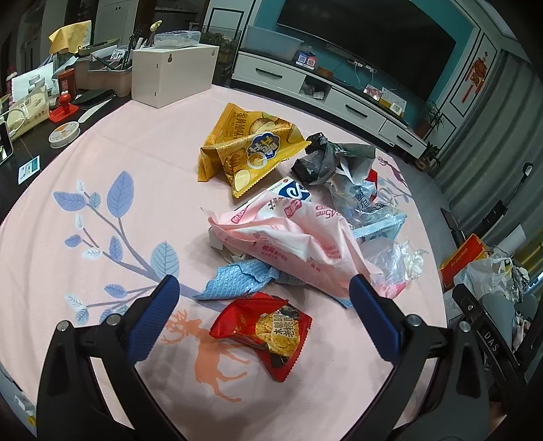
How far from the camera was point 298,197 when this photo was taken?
0.794ft

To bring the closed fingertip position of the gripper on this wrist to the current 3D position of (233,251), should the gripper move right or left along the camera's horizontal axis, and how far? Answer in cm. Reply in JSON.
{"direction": "left", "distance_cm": 2.6}

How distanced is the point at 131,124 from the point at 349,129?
1.89 metres

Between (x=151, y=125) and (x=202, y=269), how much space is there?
0.27 m

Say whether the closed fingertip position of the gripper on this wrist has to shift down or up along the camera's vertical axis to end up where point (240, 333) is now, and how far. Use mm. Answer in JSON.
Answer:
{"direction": "down", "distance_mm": 40}

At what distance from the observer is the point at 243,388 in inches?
4.92

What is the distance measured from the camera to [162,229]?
0.19 metres

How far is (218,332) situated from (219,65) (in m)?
1.82

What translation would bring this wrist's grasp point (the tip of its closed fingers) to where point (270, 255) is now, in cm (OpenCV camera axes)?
(0.5, -0.8, 2.2)

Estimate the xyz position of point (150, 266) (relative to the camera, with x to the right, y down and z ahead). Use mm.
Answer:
(-102, 43, 165)

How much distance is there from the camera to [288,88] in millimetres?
1518

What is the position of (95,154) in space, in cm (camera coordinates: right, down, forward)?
(-24.2, -9.2, 21.7)

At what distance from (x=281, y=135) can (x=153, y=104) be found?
0.927 feet

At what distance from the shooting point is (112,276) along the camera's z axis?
14.5 cm

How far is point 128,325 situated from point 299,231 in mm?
118

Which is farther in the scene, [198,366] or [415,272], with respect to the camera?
[415,272]

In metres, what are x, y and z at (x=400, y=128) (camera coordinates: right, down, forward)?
(1.311, -0.872, 1.552)

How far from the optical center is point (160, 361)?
0.390 feet

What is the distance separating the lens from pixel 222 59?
4.714ft

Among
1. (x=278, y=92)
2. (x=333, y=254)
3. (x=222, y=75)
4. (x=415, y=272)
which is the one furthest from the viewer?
(x=278, y=92)

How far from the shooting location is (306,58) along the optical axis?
1352mm

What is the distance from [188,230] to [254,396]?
166 mm

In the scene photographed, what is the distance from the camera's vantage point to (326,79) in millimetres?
1409

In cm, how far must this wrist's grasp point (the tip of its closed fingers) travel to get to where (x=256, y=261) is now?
4.1

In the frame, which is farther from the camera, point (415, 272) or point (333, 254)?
point (415, 272)

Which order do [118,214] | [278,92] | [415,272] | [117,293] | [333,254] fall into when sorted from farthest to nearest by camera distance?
[278,92] > [415,272] > [118,214] > [117,293] > [333,254]
